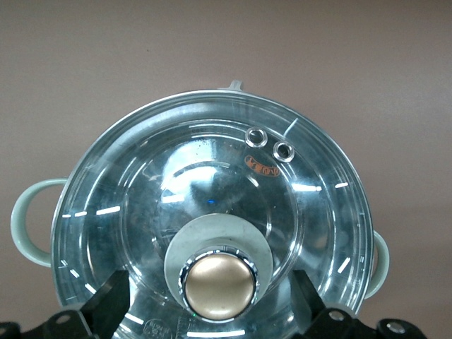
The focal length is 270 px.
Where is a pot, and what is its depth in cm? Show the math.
Position in the image: (214, 192)
Edges: (53, 280), (355, 171)
Span in the image = sqrt((355 - 53)**2 + (280 - 171)**2) = 321 px
Real span ~ 22.6 cm
Distance = focal length * real span / span in the image = 270 * 22.6 / 321 = 19.0 cm
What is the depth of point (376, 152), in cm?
35.9
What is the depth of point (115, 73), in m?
0.324
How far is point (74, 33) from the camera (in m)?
0.317
